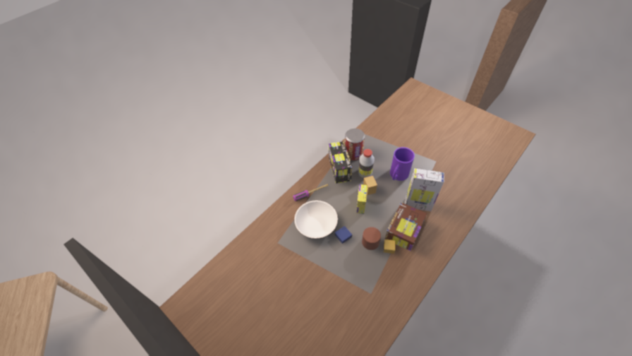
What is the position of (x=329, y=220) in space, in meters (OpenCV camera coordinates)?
(0.047, 0.144, 1.207)

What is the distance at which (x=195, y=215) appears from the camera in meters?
2.20

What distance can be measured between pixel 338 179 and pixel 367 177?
0.10 meters

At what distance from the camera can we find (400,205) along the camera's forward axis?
3.849ft

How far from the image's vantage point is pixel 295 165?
241.7 centimetres

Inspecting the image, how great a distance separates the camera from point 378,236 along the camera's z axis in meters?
1.11

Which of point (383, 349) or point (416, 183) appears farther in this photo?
point (416, 183)

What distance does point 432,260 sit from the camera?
1.12m

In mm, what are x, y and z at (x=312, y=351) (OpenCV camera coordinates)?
(-9, 479, 970)

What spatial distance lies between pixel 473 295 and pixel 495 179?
2.751 feet

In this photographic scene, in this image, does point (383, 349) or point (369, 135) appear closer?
point (383, 349)

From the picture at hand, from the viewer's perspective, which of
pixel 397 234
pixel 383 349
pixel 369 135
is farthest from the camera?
pixel 369 135

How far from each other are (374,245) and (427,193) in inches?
9.70

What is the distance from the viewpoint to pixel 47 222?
220.7 cm

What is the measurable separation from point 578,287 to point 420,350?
933 millimetres

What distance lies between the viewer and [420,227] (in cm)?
112.3

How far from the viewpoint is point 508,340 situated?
1712 mm

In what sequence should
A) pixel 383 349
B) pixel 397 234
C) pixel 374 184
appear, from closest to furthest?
pixel 383 349 → pixel 397 234 → pixel 374 184

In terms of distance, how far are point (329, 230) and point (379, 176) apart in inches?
12.05

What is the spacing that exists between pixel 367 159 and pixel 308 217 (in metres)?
0.29

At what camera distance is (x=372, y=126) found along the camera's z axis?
1484 millimetres

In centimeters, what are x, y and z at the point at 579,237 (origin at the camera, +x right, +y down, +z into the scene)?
(152.1, 34.4, 202.5)

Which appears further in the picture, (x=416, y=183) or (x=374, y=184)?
(x=374, y=184)
